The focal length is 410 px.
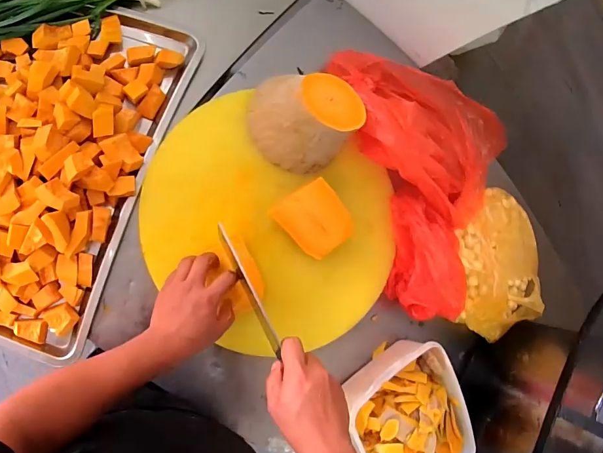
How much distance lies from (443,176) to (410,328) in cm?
29.1

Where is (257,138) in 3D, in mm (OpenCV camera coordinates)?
(-61, -130, 584)

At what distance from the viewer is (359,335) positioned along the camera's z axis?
0.690m

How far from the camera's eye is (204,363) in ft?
1.927

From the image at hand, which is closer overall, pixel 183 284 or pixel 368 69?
pixel 183 284

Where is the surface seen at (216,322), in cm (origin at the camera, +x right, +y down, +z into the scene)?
(-10.5, 11.8, 48.3)

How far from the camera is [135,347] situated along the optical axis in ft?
1.362

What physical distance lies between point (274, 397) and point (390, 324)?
372mm

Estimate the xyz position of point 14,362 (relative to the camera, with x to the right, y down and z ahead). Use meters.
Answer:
(-0.971, 0.423, 1.060)

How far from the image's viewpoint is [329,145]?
55.7 centimetres

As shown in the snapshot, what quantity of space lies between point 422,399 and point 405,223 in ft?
0.943

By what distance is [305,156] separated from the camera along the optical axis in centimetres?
57.0

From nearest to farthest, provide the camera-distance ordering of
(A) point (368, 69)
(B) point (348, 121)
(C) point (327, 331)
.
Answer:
1. (B) point (348, 121)
2. (C) point (327, 331)
3. (A) point (368, 69)

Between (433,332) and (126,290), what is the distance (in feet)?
1.921

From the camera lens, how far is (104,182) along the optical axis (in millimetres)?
513

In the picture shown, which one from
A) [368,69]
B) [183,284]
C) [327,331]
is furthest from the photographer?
[368,69]

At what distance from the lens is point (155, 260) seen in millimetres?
534

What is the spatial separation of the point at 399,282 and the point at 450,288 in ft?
0.363

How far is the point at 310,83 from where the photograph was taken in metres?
0.534

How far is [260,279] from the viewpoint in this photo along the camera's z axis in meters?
0.577

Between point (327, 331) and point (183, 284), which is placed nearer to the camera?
point (183, 284)

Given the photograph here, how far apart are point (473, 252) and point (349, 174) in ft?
0.961
